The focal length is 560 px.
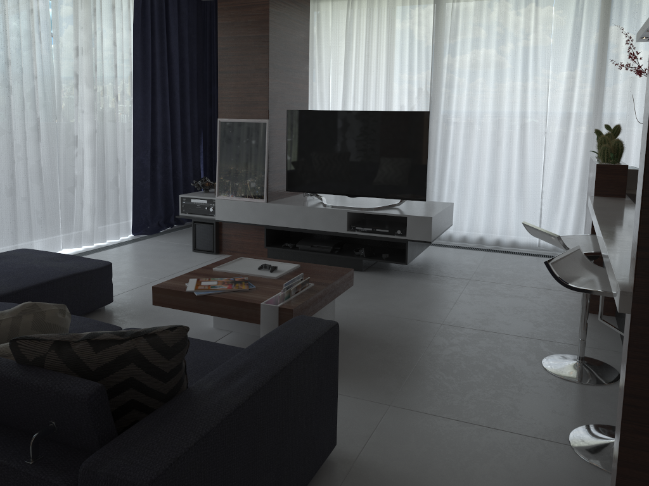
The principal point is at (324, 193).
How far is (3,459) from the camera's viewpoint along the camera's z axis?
4.01 feet

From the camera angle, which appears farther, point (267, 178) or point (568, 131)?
point (568, 131)

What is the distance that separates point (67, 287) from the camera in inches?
125

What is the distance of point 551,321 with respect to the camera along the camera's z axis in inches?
135

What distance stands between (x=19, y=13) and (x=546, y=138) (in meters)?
4.61

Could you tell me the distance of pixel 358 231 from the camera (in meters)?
4.44

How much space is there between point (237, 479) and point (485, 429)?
1.20m

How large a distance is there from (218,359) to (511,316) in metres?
2.16

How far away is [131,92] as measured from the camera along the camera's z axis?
5519 mm

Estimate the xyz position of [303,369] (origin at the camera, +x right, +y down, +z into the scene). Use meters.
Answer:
(-0.06, 0.53, 1.70)

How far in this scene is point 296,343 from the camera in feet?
5.67

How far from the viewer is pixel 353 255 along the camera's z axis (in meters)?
4.49

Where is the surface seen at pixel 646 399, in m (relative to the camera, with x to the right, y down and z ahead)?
(0.85, 0.55, 1.48)

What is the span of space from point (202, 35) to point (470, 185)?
11.4 ft

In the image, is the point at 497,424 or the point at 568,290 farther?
the point at 568,290

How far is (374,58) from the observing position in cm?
584

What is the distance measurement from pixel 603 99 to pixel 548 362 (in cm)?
310

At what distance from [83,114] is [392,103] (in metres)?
2.98

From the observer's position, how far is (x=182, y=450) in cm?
117

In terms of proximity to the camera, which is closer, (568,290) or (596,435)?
(596,435)

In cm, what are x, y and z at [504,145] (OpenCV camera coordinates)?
(174, -46, 541)

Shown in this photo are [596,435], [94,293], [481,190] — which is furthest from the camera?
[481,190]

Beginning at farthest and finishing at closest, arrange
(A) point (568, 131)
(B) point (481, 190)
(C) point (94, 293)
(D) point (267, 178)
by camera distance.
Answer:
(B) point (481, 190)
(A) point (568, 131)
(D) point (267, 178)
(C) point (94, 293)
